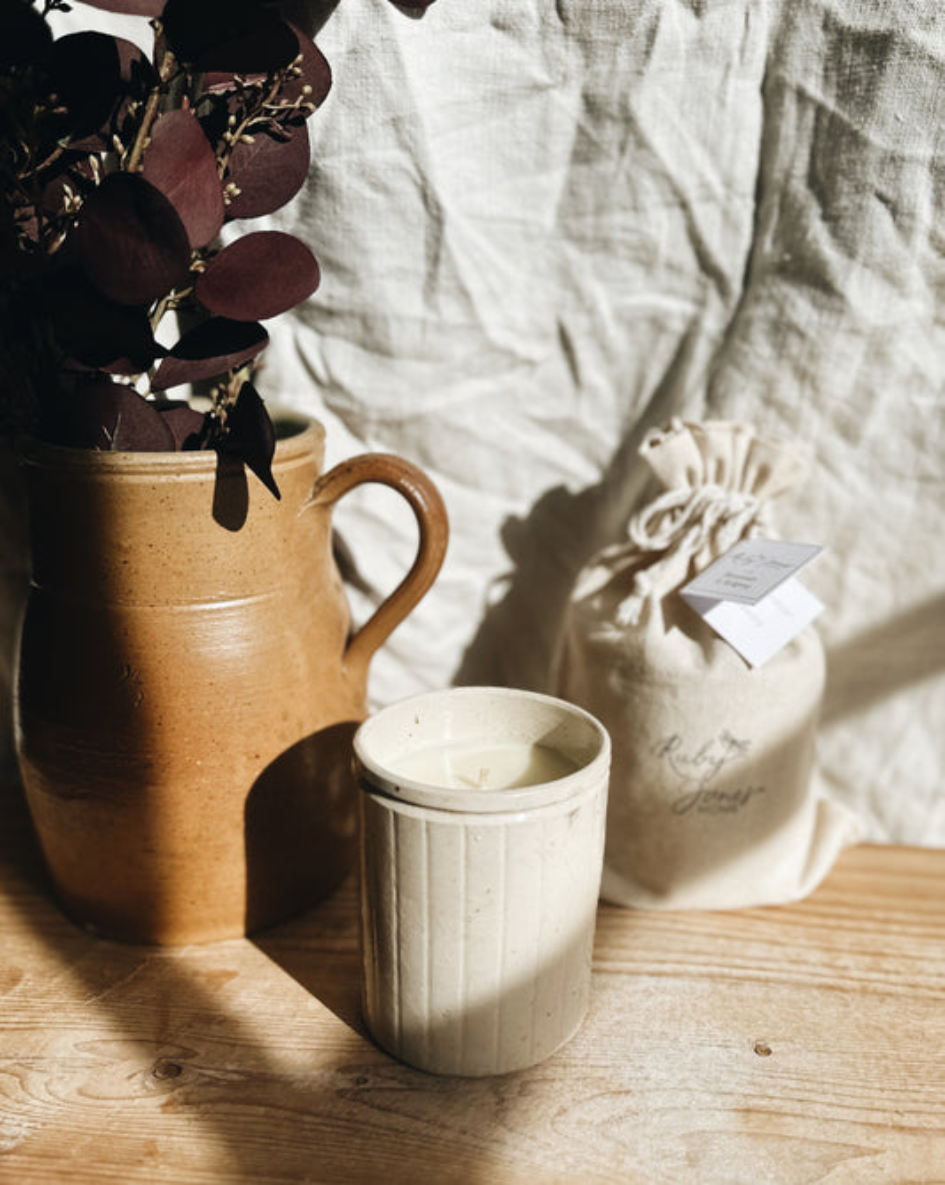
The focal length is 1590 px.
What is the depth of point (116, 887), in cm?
55.4
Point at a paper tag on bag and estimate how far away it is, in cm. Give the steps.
Pixel: (756, 596)
Edge pixels: (710, 625), (821, 550)
Size in pixels = sqrt((821 - 710)^2 + (625 - 550)^2) = 134 px
Physical size: about 4.8 cm
Depth = focal length * physical size / size in pixels = 1590 * 4.8 / 134 = 57.0 cm
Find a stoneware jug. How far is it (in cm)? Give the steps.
Pixel: (199, 682)
Edge pixels: (164, 941), (224, 458)
Size in pixels = sqrt((224 - 164)^2 + (941 - 458)^2) = 487 px
Physical size: about 16.6 cm
Depth = focal length * physical size / size in pixels = 1590 * 16.6 / 487 = 54.2 cm
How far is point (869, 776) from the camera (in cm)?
66.4
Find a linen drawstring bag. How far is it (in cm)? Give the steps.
Pixel: (699, 694)
Edge pixels: (674, 421), (720, 907)
Size in pixels = sqrt((720 - 674)^2 + (907 - 421)^2) = 488 px
Physical size: about 17.9 cm
Depth = focal length * physical size / size in pixels = 1590 * 17.9 / 488 = 58.3 cm
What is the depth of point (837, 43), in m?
0.566
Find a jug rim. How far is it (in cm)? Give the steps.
Pixel: (169, 462)
Edge pixels: (20, 462), (321, 437)
Size in pixels = sqrt((321 - 20)^2 + (462 - 437)^2) = 302 px
Physical size: about 9.9 cm
Depth = focal length * physical size / size in pixels = 1590 * 9.9 / 302 = 52.1 cm
